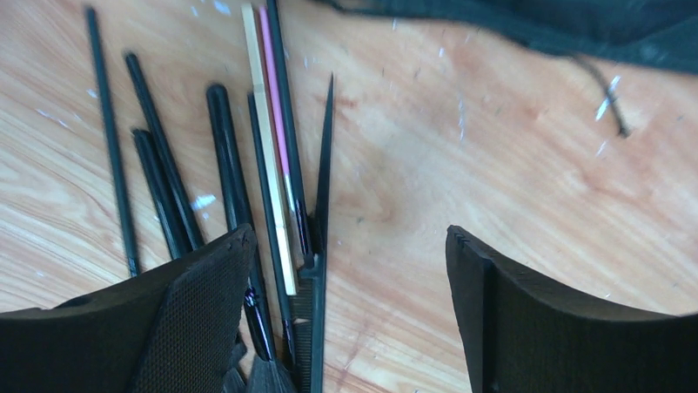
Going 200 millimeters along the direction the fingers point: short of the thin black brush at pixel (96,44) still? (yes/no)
No.
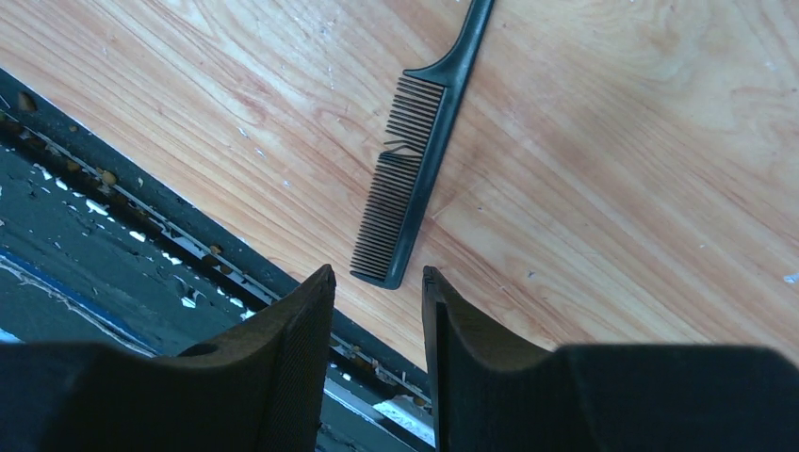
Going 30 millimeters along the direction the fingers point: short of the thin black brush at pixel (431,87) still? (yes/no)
Yes.
